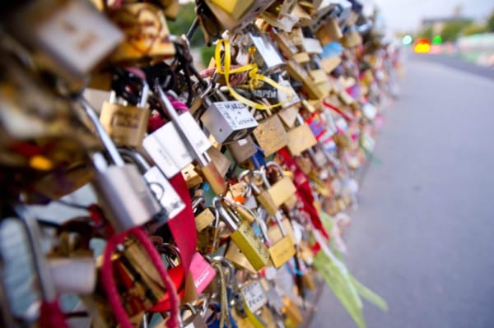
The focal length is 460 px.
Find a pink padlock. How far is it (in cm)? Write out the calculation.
Position in the image: (201, 272)
Edge pixels: (198, 251), (203, 290)
Span in the image = √((203 − 198)² + (290 − 251)²) = 39 px
Real span ≈ 3.2 cm
Depth = focal length × real span ÷ span in the image = 460 × 3.2 ÷ 39 = 37.7 cm
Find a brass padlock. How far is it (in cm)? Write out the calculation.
Position in the image: (244, 238)
Edge pixels: (214, 198), (265, 265)
Span in the image = √((265 − 214)² + (265 − 198)²) = 84 px
Real span ≈ 7.3 cm
Depth = focal length × real span ÷ span in the image = 460 × 7.3 ÷ 84 = 40.0 cm
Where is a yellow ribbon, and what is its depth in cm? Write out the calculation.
Position in the image: (251, 76)
Edge pixels: (215, 53), (280, 105)
Span in the image = √((280 − 215)² + (105 − 53)²) = 83 px
Real span ≈ 7.7 cm
Depth = focal length × real span ÷ span in the image = 460 × 7.7 ÷ 83 = 42.7 cm
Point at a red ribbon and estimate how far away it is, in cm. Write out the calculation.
Position in the image: (303, 191)
Edge pixels: (284, 148), (328, 238)
Span in the image = √((328 − 284)² + (238 − 148)²) = 100 px
Real span ≈ 12.2 cm
Depth = focal length × real span ÷ span in the image = 460 × 12.2 ÷ 100 = 56.1 cm
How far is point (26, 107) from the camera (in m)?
0.23
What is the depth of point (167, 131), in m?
0.33
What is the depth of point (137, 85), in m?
0.31
